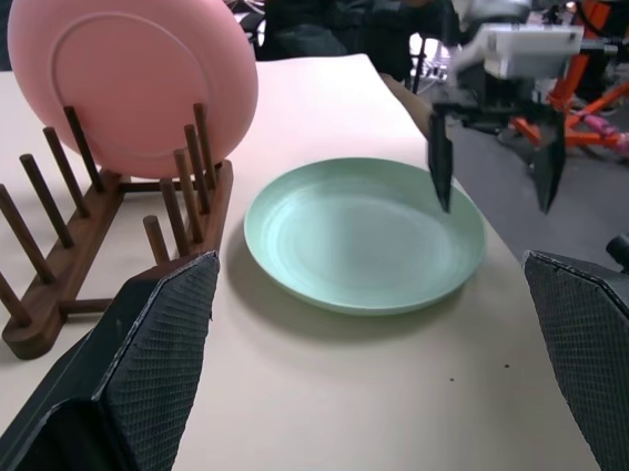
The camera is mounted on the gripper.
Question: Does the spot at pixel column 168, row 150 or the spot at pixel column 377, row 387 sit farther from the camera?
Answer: spot at pixel column 168, row 150

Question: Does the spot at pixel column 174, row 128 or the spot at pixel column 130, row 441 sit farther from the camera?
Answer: spot at pixel column 174, row 128

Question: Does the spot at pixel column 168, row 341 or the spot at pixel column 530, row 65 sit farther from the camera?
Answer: spot at pixel column 530, row 65

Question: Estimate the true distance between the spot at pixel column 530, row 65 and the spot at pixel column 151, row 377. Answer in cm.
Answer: 26.8

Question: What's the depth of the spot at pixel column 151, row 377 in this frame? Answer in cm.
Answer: 7.0

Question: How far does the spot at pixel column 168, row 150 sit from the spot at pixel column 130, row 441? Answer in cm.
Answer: 34.0

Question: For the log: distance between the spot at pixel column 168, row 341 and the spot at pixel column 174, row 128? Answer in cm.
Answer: 31.6

